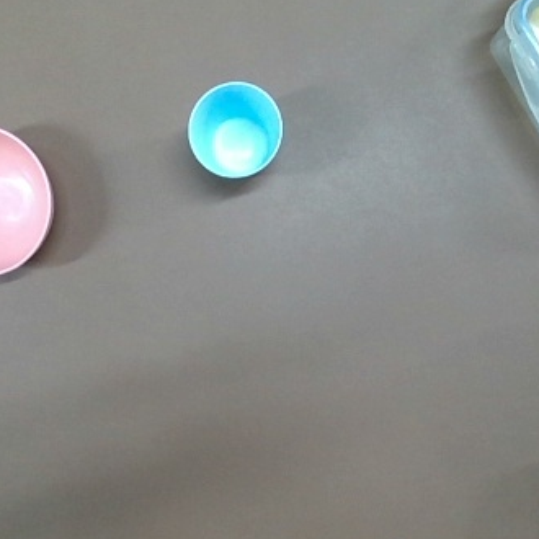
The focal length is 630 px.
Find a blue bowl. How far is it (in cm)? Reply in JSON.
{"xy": [234, 123], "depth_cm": 58.8}
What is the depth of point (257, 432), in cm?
62.3
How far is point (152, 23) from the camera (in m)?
0.589
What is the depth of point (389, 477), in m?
0.619
